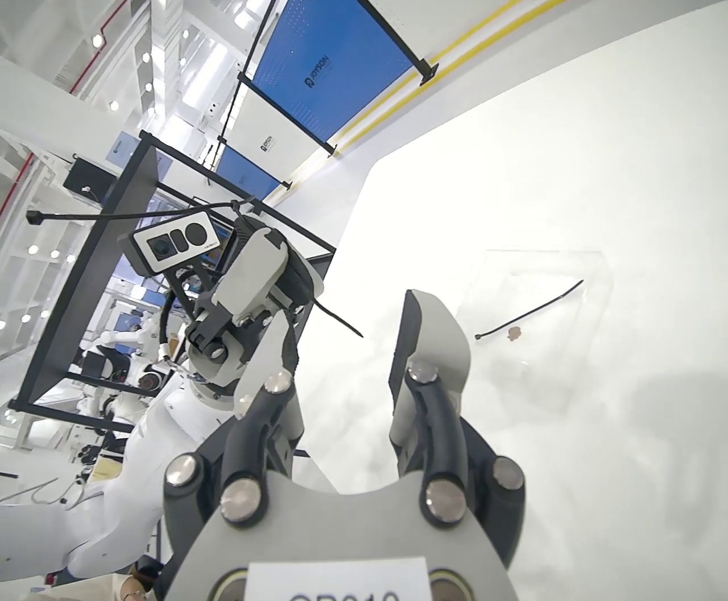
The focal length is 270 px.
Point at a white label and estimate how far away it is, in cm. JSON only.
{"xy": [377, 579], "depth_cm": 4.9}
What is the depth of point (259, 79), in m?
2.581
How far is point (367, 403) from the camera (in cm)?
36.7
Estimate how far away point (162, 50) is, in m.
3.348
